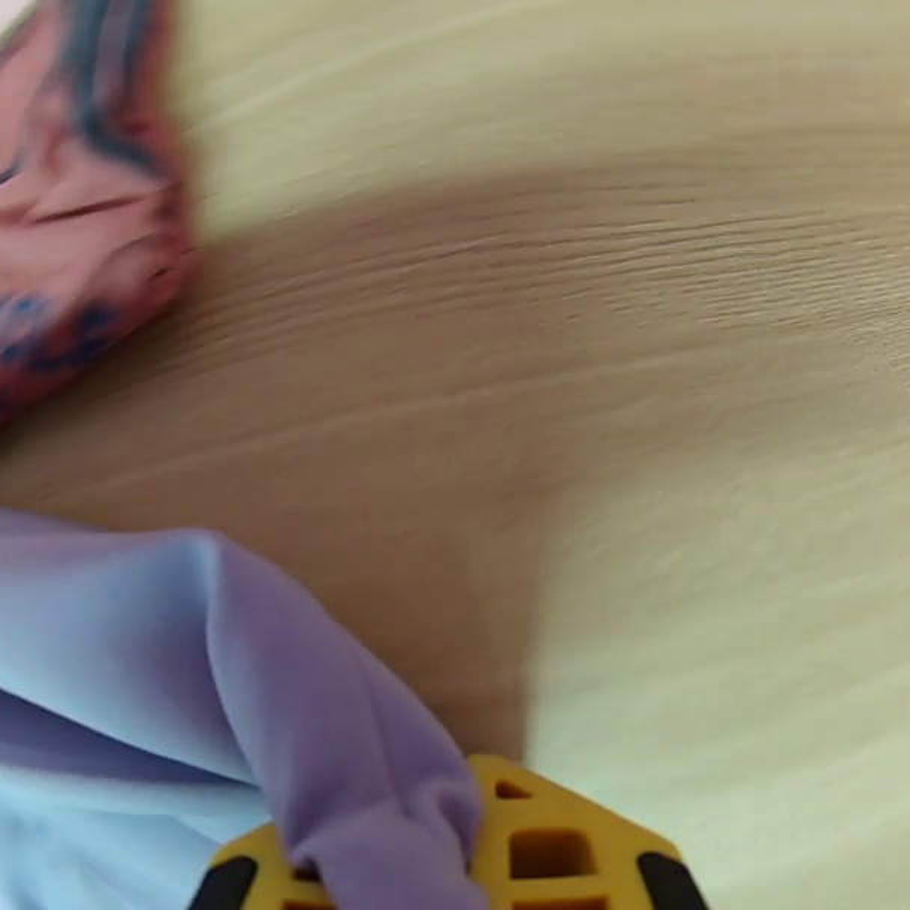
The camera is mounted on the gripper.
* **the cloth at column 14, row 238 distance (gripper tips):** 22.4 centimetres
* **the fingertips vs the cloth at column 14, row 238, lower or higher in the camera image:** lower
